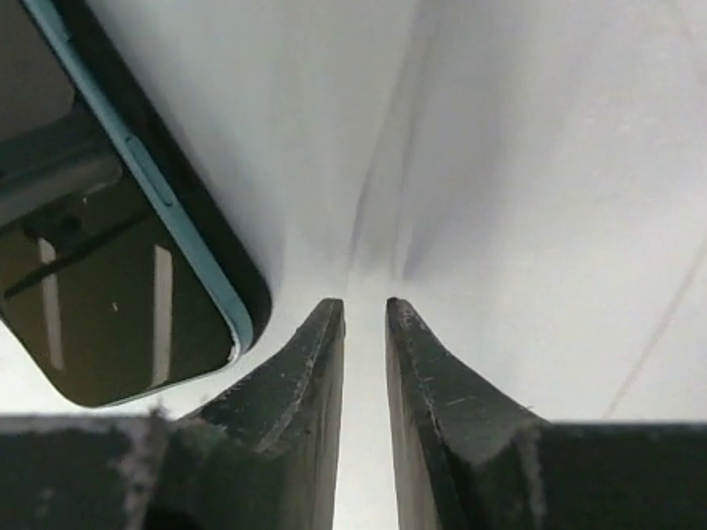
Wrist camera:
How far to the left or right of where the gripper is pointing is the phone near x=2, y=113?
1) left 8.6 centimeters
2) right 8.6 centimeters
1) left 8.6 centimeters
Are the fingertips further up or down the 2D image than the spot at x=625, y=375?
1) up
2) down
1) up
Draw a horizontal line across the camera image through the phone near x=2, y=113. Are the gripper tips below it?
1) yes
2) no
1) yes
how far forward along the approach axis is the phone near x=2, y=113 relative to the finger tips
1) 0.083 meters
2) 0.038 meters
2) 0.038 meters
